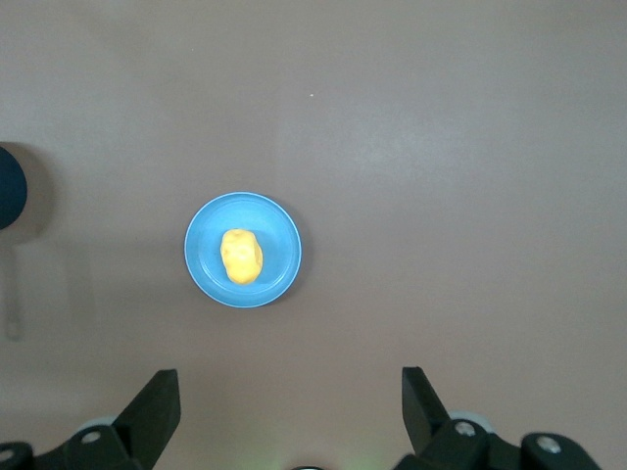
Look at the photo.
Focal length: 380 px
### I need the width of the plate at pixel (x=249, y=211).
1: 106 millimeters
2: 374 millimeters
3: 703 millimeters
4: 199 millimeters
4

### How far into the scene is the plate at pixel (x=249, y=211), counting from the camera?
1: 649 millimeters
2: 3633 millimeters
3: 2046 millimeters
4: 1152 millimeters
1

